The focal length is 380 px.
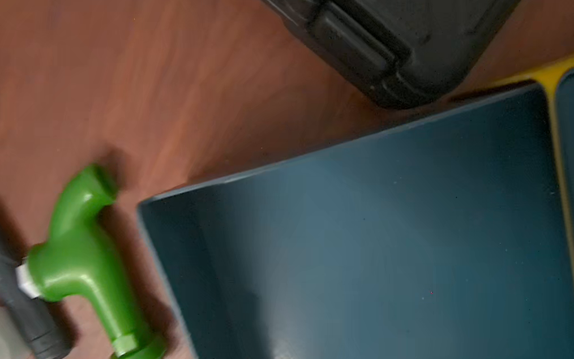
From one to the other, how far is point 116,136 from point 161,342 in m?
0.100

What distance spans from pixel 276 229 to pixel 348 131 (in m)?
0.059

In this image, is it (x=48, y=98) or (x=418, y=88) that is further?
(x=48, y=98)

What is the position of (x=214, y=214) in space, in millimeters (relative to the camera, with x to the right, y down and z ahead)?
(-38, 18, 198)

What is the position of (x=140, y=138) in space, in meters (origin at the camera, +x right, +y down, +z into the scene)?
(-0.073, -0.018, 0.196)

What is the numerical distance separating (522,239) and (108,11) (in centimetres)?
23.4

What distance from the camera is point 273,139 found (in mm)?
197

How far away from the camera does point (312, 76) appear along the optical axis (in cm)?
19.5

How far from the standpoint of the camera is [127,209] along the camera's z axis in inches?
7.80

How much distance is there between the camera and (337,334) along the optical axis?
204 millimetres

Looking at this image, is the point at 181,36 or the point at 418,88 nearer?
the point at 418,88

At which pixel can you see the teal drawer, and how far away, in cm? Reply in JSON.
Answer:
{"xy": [410, 267], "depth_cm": 20.2}

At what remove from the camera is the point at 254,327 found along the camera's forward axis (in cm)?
20.2

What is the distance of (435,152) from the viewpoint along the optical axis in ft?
0.648

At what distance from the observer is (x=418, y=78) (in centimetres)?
14.0

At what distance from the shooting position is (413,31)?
0.446 feet

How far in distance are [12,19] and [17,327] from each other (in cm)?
13.9
